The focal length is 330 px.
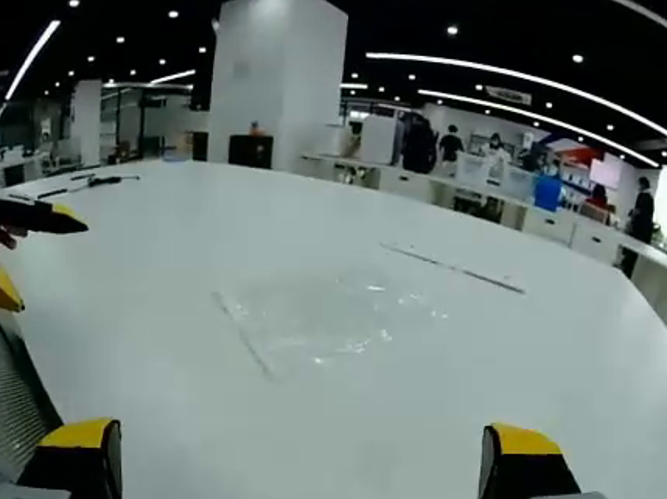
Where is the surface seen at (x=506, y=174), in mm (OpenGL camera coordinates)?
(1372, 593, -2287)

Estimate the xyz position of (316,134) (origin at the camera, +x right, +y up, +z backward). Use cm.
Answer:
(-13.8, 103.2, -280.6)

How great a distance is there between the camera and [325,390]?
25.8 centimetres

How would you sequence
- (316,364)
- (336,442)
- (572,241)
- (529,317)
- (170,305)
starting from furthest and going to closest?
1. (572,241)
2. (529,317)
3. (170,305)
4. (316,364)
5. (336,442)

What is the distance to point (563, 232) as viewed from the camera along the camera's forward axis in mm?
2000

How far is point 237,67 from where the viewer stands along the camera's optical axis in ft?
8.659

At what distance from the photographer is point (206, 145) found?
329.5 cm

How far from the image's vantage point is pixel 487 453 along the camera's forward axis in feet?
0.283

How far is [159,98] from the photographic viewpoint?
16.112 feet

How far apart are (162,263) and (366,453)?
0.384m

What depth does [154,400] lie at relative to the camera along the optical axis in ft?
0.684

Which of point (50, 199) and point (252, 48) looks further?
point (252, 48)

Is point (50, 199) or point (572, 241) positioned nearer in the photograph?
point (50, 199)

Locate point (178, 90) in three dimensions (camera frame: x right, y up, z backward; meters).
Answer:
(-2.717, 2.918, -4.921)

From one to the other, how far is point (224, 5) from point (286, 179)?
269.8 cm

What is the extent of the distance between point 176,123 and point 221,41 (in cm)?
296.2

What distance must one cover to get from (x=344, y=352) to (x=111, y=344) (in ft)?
0.763

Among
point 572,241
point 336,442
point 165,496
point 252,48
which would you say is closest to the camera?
point 165,496

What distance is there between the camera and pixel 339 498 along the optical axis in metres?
0.163

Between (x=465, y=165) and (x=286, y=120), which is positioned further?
(x=286, y=120)

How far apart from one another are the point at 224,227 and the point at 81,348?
413mm

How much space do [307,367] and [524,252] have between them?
2.467ft

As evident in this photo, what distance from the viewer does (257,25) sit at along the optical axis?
7.934 ft
